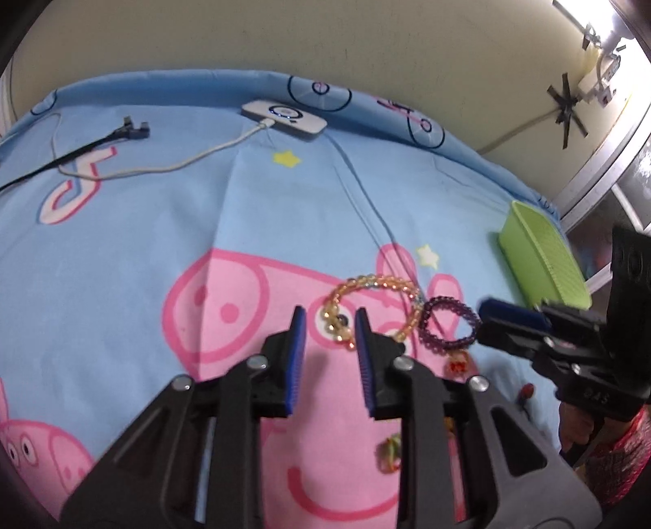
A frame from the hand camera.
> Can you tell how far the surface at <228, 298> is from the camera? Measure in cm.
It's about 13.0 centimetres away.
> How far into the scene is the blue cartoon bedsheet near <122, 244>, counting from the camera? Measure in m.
It's 0.121 metres away.
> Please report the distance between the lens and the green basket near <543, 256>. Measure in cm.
Estimated at 19.4 centimetres.
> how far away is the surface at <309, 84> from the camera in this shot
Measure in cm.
Maybe 24.4 centimetres.
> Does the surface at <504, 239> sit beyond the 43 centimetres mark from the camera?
No.
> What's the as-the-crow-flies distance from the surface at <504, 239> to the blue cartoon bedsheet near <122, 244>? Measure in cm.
They're about 38.0 centimetres apart.
